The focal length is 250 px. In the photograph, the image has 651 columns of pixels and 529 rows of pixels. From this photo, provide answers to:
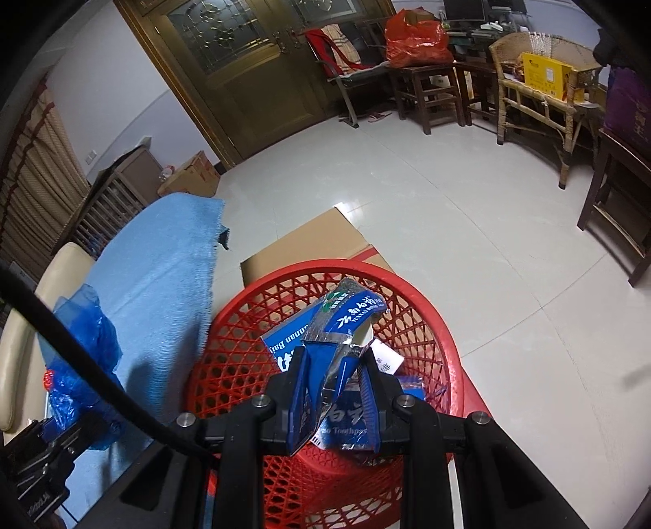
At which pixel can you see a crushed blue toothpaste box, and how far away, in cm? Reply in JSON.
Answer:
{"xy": [330, 330], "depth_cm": 11.5}

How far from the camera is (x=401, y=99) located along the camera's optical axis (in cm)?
139.6

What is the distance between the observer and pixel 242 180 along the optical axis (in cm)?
189.3

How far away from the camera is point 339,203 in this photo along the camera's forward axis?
3.939 ft

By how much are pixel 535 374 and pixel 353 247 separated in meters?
0.62

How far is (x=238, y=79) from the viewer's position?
5.146 feet

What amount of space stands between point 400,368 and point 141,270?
362 mm

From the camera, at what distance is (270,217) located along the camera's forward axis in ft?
4.50

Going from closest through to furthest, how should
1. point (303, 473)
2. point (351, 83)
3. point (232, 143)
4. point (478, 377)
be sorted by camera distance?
point (303, 473)
point (478, 377)
point (351, 83)
point (232, 143)

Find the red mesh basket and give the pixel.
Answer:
[427, 309]

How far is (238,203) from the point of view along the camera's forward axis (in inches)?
64.77

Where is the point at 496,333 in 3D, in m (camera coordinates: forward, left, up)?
(0.601, -0.489, -0.139)

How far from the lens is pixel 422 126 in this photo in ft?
4.27

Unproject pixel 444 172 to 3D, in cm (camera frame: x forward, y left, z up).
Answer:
(105.7, -57.3, 56.2)

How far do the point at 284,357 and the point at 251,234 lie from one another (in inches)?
51.58

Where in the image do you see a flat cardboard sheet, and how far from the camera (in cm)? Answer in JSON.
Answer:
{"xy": [301, 244], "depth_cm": 43.7}

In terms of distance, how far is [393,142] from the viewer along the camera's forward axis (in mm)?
1377

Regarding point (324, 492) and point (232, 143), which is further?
point (232, 143)

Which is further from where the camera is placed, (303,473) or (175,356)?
(303,473)

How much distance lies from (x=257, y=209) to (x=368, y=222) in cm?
78.6
